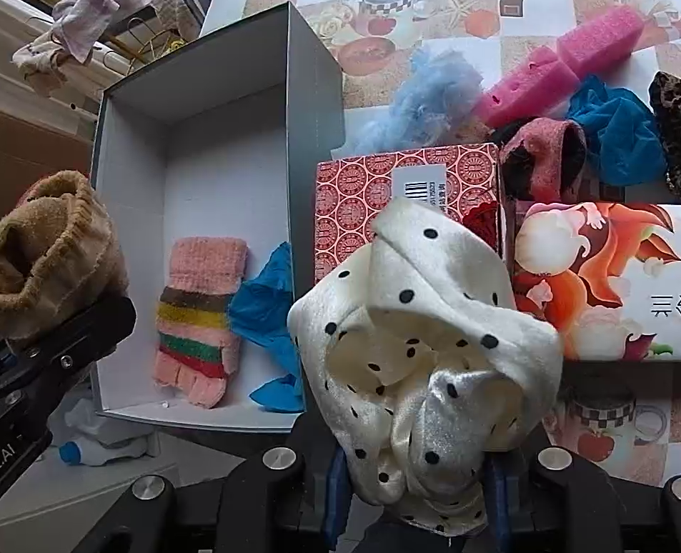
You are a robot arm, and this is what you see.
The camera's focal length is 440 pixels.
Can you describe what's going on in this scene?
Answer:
A black gripper holds a pale satiny piece of fabric above a cluttered table. Below it are an open grey box with a knitted item and blue crumpled material inside, plus decorated boxes, pink foam-like pieces and fluffy light blue material. Another black gripper at the left holds something tan and fuzzy.
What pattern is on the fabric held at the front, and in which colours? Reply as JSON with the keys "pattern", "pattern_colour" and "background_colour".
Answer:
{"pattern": "polka dots", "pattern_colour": "black", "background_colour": "cream"}
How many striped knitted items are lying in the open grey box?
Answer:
There is one striped knitted item in the box.
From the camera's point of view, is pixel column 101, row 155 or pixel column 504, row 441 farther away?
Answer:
Pixel column 101, row 155.
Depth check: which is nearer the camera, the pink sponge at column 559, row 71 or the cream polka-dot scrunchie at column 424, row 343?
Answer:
The cream polka-dot scrunchie.
